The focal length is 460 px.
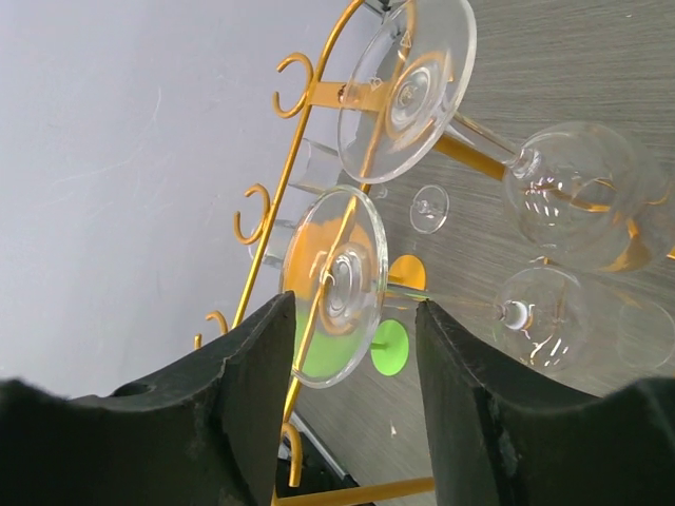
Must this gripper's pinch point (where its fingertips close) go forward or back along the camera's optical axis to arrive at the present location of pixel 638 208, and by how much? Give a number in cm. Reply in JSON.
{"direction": "forward", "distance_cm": 5.3}

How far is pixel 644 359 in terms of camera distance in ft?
1.227

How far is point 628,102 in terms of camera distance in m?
0.425

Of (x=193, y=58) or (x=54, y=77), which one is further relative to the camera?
(x=193, y=58)

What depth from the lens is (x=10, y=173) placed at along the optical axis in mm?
628

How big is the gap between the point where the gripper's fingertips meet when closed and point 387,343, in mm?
491

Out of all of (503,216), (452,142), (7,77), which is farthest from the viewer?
(7,77)

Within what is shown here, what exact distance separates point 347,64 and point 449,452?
83.2cm

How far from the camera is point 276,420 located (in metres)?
0.114

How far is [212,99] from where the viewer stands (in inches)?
28.70

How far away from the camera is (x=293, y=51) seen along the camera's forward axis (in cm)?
77.1

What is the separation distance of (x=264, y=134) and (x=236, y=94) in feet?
0.256

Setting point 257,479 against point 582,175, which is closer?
point 257,479

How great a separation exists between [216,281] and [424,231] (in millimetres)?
400

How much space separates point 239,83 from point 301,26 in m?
0.145

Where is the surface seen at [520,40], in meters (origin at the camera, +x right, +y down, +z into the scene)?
(0.224, -0.259, 0.542)

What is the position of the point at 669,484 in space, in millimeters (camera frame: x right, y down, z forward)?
(23, 16, 30)

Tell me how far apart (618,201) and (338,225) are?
129 mm

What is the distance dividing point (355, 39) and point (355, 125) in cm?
71.8

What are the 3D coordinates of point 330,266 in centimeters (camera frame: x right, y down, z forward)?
(-0.2, 0.5, 17.2)

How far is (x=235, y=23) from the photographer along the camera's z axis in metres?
0.713

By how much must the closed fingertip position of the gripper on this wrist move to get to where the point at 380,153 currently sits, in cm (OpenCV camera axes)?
(1.1, -5.3, 1.3)

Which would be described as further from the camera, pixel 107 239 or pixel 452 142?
pixel 107 239

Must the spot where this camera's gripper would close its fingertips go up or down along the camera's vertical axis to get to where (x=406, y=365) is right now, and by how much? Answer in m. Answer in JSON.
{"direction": "down", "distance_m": 0.130}

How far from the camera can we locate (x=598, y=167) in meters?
0.193

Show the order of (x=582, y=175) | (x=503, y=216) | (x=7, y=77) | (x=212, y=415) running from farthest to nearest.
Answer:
(x=7, y=77) > (x=503, y=216) > (x=582, y=175) > (x=212, y=415)

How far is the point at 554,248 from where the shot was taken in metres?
0.216
